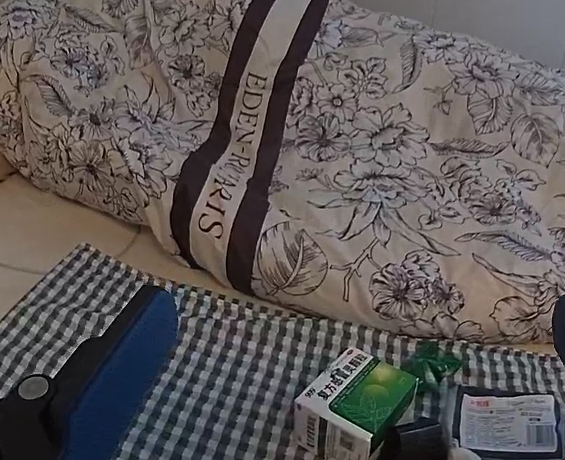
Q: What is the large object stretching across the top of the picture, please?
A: It is a bundle of cream fabric, like a quilt, with a dark floral print.
Q: Work out how far point (553, 217) is from the camera's viewpoint. [centimetres] Number only.
A: 60.8
Q: Is point (292, 285) nearer the camera than the floral rolled quilt at (382, 142), or is it the reverse?
A: point (292, 285)
Q: In terms of distance from the camera, by what margin does point (550, 33) exceed point (553, 180)? [centimetres] Number only.
A: 36.7
Q: If you measured from the camera, would point (537, 327) or point (105, 93) be closer?
A: point (537, 327)
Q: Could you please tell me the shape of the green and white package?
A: A rectangular box
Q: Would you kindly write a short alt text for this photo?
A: Several small items, including a box with Chinese writing, lie on a checkered cloth in front of bundled patterned fabric.
